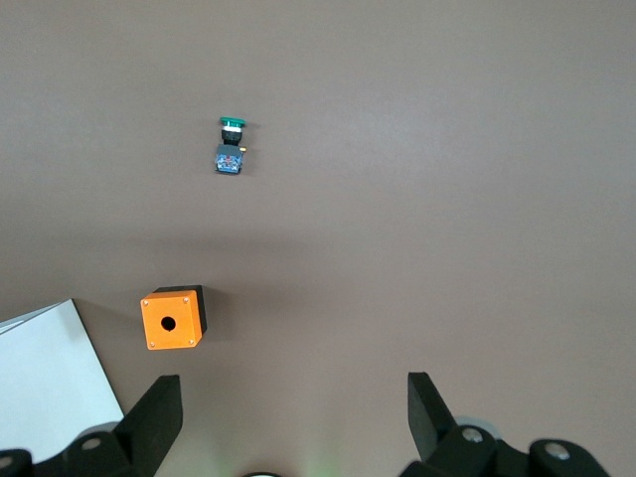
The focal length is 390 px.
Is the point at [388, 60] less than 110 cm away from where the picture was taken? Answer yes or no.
Yes.
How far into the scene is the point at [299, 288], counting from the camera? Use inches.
24.2 in.
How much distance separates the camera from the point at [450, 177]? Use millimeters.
586 mm.
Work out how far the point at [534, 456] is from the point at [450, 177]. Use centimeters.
53.3 cm.
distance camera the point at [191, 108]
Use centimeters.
56.6 cm.
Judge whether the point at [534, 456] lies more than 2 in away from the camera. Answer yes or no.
Yes.
